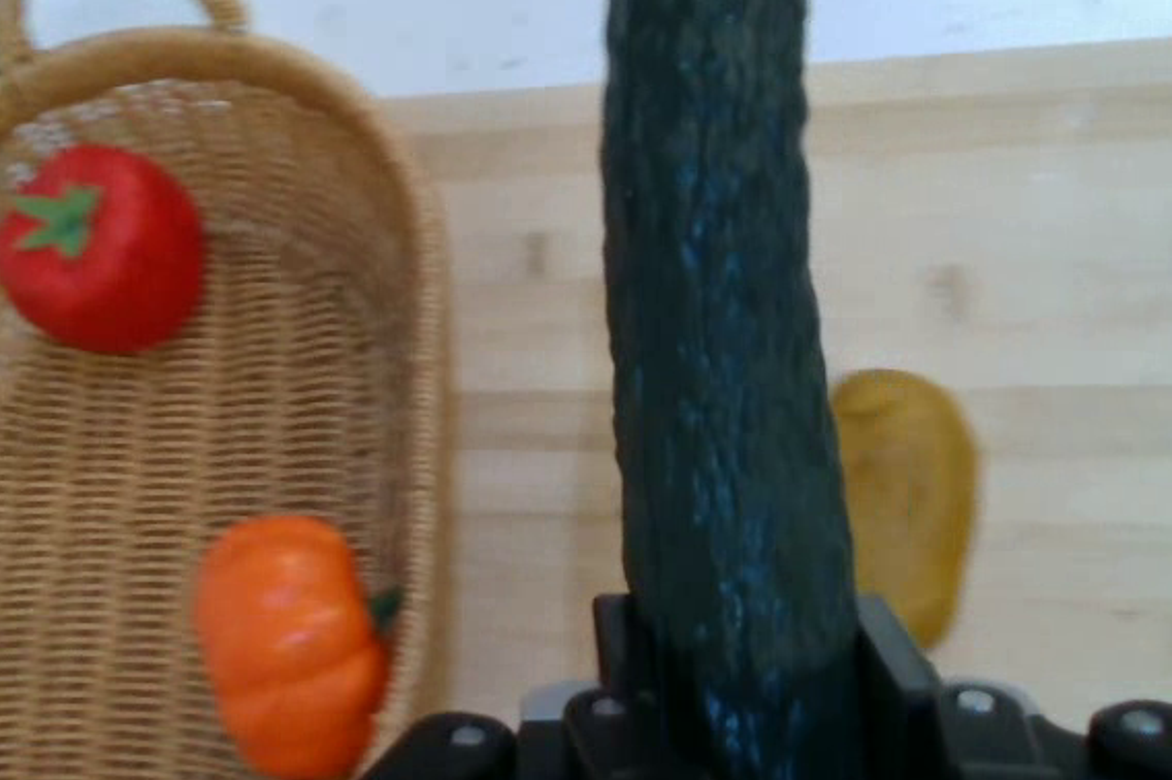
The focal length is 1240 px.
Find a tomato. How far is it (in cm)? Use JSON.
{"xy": [95, 248], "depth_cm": 45.2}
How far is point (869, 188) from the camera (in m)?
0.460
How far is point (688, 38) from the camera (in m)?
0.159
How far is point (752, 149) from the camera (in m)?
0.158
